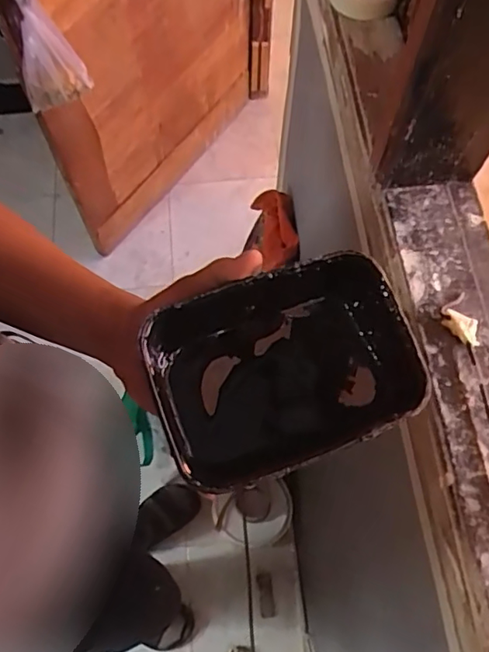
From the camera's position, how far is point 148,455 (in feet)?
4.869

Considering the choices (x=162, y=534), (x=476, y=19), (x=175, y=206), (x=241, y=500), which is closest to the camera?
(x=476, y=19)

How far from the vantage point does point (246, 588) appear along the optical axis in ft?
4.639

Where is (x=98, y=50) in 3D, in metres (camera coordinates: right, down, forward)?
(-0.330, -0.621, 1.251)

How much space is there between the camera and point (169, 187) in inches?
75.88

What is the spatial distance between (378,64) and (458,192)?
0.583 feet

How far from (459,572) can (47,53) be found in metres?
1.101

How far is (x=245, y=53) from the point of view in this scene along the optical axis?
1.872m

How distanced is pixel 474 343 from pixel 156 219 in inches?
60.52

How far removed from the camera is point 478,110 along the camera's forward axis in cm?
45.8

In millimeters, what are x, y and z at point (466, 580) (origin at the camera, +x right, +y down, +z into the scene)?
(164, 189, 416)

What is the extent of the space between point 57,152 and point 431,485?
1.249 m

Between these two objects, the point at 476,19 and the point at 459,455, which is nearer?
the point at 476,19

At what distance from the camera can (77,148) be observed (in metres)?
1.390

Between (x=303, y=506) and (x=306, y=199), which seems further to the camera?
(x=303, y=506)

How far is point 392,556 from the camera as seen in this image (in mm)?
1317

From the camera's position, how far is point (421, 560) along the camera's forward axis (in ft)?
4.195

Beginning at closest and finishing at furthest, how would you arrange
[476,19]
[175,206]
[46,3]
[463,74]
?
[476,19]
[463,74]
[46,3]
[175,206]

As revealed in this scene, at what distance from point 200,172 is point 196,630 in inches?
56.55

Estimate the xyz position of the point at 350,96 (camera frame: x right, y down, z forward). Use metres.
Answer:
(0.115, -0.249, 0.611)

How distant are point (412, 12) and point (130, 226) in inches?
50.35

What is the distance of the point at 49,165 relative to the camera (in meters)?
1.949

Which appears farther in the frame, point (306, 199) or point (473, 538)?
point (306, 199)
